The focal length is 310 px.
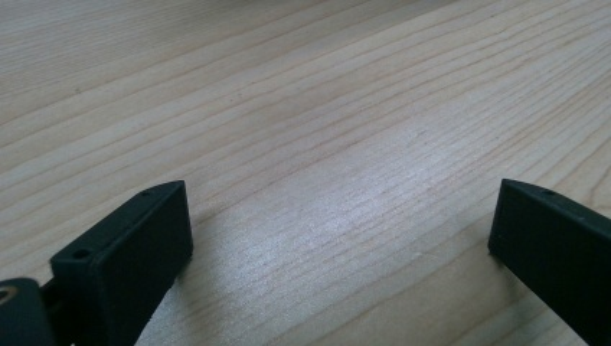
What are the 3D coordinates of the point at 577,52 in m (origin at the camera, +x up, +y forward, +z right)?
(0.058, 0.149, 0.130)

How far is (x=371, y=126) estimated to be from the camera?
0.128 metres

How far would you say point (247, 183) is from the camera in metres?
0.115

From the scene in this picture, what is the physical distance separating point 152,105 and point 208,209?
2.20 inches

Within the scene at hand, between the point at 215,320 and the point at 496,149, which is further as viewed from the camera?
the point at 496,149

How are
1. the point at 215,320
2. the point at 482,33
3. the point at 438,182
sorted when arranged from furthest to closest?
the point at 482,33, the point at 438,182, the point at 215,320

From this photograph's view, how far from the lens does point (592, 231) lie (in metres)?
0.063

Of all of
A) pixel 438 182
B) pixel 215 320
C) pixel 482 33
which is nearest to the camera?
pixel 215 320

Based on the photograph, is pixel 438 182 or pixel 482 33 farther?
pixel 482 33

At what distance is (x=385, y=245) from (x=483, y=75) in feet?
0.310

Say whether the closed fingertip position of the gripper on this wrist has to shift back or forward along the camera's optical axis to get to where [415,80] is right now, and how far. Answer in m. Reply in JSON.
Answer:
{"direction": "forward", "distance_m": 0.027}

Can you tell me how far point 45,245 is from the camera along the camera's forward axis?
105 millimetres

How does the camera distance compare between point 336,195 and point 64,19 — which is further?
point 64,19

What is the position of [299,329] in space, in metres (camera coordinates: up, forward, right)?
(-0.047, 0.094, -0.002)

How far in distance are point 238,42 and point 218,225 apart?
0.300 ft

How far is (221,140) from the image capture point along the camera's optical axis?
0.409 ft

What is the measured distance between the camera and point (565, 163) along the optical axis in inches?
4.79

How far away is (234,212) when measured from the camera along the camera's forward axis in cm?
11.0

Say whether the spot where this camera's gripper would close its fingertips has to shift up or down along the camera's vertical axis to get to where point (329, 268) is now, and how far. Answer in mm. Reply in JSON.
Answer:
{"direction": "down", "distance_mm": 24}

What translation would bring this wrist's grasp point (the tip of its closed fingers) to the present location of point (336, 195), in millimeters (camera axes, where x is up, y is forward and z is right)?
(-1, 1, 2)

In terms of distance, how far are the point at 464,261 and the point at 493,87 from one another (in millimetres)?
82

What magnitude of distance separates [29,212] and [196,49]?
9.4cm

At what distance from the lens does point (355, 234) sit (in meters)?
0.108

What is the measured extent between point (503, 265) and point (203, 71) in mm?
141

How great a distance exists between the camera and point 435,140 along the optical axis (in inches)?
4.95

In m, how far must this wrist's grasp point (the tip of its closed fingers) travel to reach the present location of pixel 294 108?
0.042

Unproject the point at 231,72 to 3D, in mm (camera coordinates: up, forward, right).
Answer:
(45, 141, -34)
